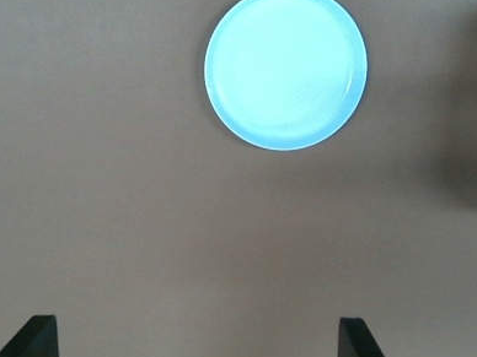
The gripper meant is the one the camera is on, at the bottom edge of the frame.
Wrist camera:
Input: How far across, left or right, is the blue plate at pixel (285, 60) from the jaws? Report lengths in cm.
Output: Right by 7.8cm.
Input: Determine the vertical component, in the gripper camera image, of the blue plate's offset from the gripper's pointing line. Report lengths in cm.
Output: Up by 14.9cm.
Input: Quick one: depth of the blue plate? Report lengths in cm.
Output: 55.9cm.
